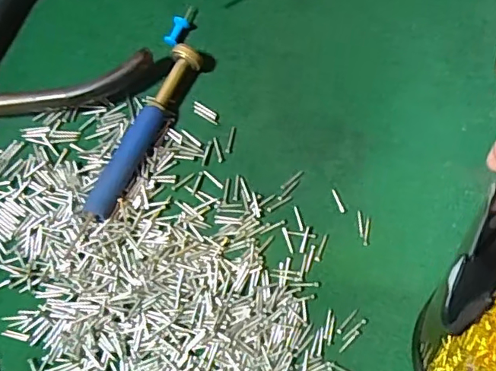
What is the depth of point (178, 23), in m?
0.247
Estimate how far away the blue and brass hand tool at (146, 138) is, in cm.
23.6
